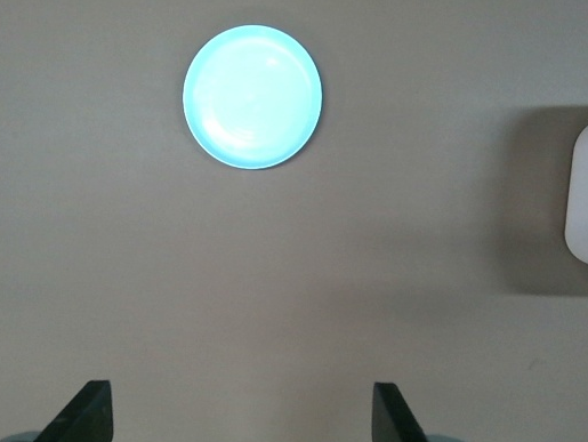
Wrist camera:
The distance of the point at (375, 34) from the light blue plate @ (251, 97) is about 183 mm.
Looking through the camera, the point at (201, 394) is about 655 mm away.
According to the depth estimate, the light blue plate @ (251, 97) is 605 mm from the camera.
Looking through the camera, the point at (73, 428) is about 115 mm away.
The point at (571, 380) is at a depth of 651 mm.
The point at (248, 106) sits 606 mm from the camera.
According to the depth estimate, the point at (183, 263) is 635 mm from the camera.
